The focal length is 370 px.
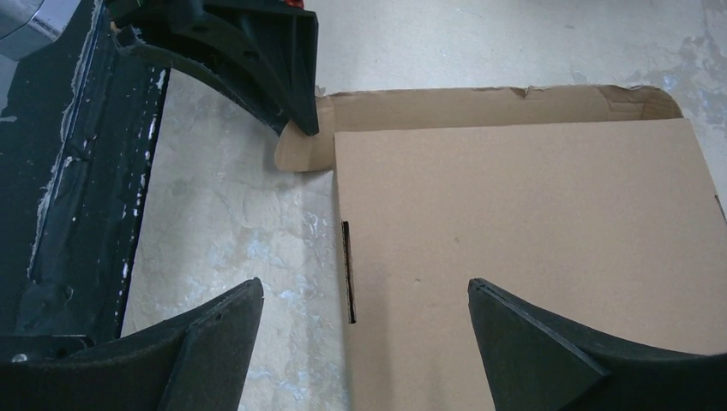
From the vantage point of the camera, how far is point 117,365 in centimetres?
6.5

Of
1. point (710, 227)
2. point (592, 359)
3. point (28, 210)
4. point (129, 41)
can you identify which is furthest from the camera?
point (28, 210)

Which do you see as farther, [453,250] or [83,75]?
[83,75]

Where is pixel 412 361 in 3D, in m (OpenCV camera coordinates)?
(0.024, 0.084, 0.204)

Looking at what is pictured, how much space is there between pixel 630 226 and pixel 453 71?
0.638ft

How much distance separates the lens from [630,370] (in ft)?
0.192

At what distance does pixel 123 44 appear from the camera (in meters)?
0.191

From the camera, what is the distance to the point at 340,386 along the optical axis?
10.05 inches

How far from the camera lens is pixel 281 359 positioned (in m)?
0.257

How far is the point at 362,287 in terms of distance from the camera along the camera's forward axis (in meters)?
0.214

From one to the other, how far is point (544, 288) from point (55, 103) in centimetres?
38.6

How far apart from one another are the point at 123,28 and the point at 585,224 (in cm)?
28.9

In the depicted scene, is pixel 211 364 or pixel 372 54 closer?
pixel 211 364

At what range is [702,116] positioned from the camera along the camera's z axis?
34.9cm

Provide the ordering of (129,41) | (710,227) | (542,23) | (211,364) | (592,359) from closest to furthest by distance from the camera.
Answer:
(592,359) → (211,364) → (129,41) → (710,227) → (542,23)

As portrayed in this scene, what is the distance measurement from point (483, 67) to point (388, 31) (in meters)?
0.094

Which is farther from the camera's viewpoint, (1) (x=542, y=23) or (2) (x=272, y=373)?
(1) (x=542, y=23)

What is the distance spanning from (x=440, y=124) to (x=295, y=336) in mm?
191

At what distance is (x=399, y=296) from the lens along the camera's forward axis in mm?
214

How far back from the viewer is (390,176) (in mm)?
236

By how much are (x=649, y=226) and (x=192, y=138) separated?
34.0 cm

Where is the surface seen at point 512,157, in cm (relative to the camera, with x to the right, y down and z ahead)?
(9.5, -3.4, 24.8)

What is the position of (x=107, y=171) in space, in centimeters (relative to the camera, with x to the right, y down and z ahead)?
(-20.2, -2.9, 28.4)
